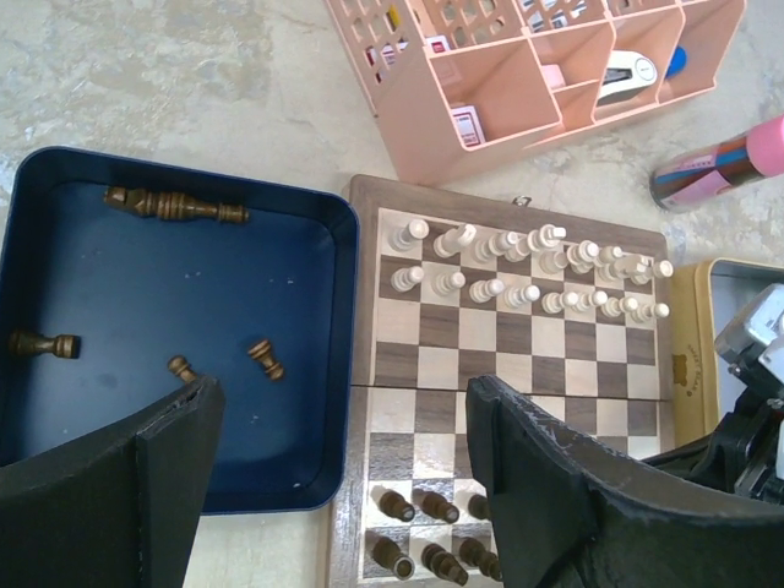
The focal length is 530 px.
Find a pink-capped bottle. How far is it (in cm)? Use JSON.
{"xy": [780, 146], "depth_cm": 38.4}
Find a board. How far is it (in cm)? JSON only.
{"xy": [586, 360], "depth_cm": 40.6}
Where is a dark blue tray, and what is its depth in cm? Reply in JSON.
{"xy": [163, 288], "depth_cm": 32.8}
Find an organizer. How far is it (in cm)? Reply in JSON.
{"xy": [510, 36], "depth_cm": 35.7}
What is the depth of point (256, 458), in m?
0.33
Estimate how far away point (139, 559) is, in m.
0.10
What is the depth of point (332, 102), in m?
0.39
